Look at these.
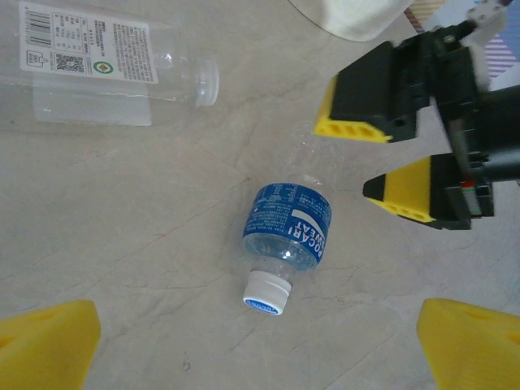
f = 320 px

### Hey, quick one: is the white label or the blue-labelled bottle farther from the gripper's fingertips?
The white label

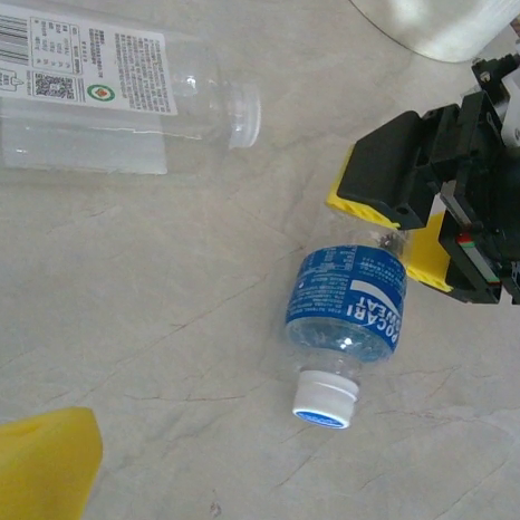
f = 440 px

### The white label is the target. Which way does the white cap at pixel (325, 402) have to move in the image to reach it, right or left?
Left

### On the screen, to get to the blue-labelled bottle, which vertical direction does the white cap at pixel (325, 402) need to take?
Up

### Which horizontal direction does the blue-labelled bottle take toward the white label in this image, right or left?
Left

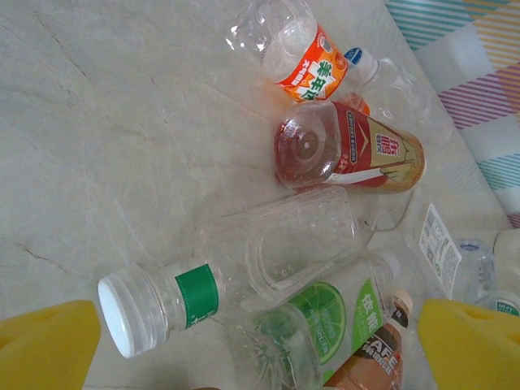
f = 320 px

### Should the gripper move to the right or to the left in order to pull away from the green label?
Right

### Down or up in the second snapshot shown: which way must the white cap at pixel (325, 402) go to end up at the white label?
Up

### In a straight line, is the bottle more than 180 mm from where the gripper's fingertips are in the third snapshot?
No

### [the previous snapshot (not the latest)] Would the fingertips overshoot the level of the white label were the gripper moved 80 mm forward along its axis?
No

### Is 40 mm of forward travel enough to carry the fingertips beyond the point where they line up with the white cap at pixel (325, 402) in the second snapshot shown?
No

